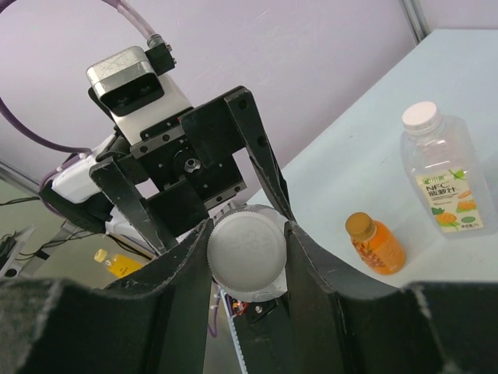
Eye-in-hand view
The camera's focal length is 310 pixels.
- the small slim bottle seen at (376, 245) range from camera: 44.9 centimetres
- distant one of the small round white plastic cap seen at (246, 245), the large bottle seen at (438, 152): The large bottle
- true distance the large bottle seen at (438, 152) to the small round white plastic cap seen at (246, 245): 33.4 centimetres
